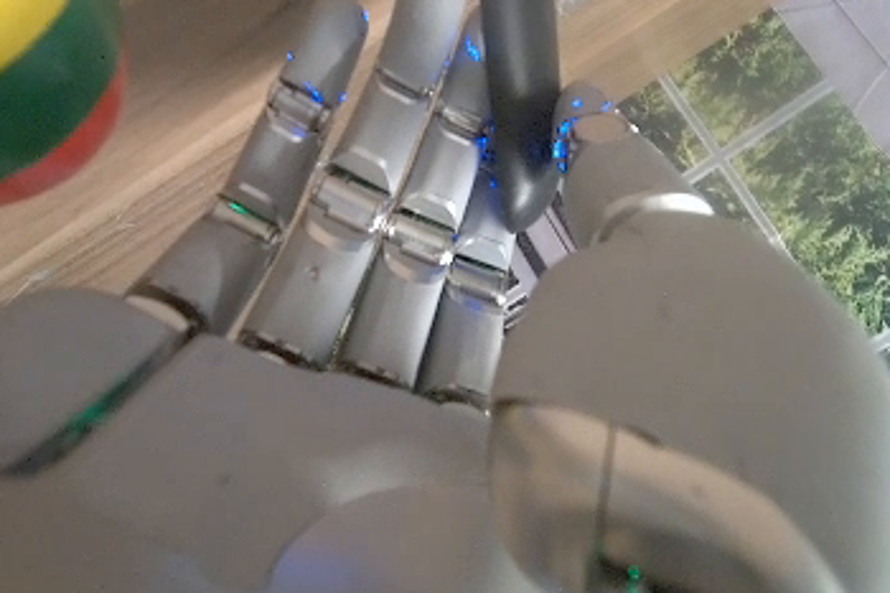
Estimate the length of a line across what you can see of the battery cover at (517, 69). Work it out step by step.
Physical span ≈ 1.6 cm
Edges: (486, 72), (557, 67)
Apparent span = √((557 - 486)² + (72 - 67)²) = 71 px
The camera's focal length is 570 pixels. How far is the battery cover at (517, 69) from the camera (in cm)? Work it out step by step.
Distance = focal length · physical span / apparent span = 570 · 1.6 / 71 = 12.8 cm
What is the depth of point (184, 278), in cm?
9.4
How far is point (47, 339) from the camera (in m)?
0.065
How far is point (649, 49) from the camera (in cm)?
43.5
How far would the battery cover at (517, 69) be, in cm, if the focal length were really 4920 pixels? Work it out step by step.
Distance = focal length · physical span / apparent span = 4920 · 1.6 / 71 = 110.9 cm
